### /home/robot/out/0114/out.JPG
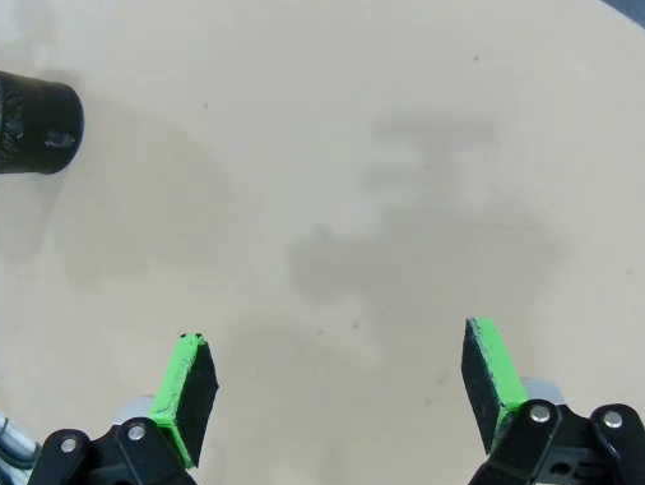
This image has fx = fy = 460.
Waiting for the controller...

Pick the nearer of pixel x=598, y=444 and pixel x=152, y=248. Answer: pixel x=598, y=444
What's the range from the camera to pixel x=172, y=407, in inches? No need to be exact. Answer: 4 inches
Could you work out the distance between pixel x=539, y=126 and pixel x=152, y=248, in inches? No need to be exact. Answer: 12 inches
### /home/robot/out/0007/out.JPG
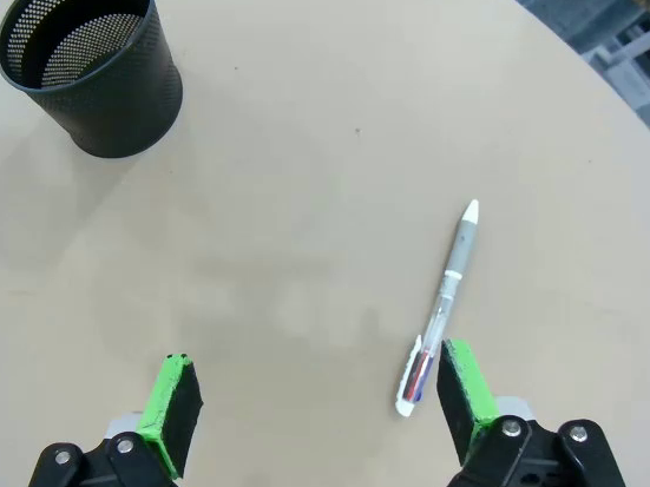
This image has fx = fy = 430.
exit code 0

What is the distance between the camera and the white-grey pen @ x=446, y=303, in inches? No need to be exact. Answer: 10 inches
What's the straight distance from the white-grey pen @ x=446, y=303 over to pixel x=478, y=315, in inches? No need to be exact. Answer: 1 inch
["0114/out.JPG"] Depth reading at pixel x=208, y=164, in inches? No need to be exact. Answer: 13 inches
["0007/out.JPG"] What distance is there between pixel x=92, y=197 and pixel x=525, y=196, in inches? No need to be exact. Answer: 11 inches
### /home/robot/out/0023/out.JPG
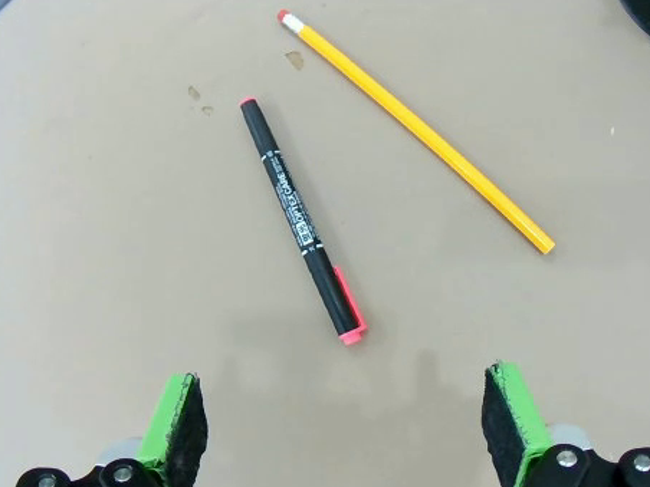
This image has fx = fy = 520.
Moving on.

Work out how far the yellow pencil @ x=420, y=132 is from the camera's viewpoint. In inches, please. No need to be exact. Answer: 10 inches
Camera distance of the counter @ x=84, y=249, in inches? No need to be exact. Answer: 11 inches
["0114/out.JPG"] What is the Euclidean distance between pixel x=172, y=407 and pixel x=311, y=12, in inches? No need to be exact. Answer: 11 inches
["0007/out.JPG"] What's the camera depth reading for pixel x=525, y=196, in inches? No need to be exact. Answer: 11 inches
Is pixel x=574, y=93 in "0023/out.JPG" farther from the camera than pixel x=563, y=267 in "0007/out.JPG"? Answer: no
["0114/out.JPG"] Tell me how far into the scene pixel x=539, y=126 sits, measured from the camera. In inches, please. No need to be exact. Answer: 12 inches
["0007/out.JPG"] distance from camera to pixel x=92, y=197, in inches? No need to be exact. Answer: 9 inches
